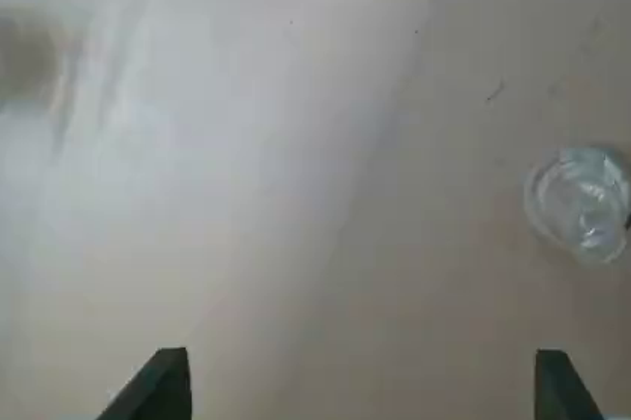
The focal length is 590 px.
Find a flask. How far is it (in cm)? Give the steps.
Position in the image: (583, 201)
Edge pixels: (538, 168), (630, 229)
Size in pixels = √((630 - 538)² + (229 - 168)²) = 110 px
Physical size ≈ 9.2 cm
Depth = focal length · physical size / size in pixels = 590 · 9.2 / 110 = 49.3 cm
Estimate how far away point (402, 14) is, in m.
0.514
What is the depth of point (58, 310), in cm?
61.4
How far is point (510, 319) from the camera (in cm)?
52.0
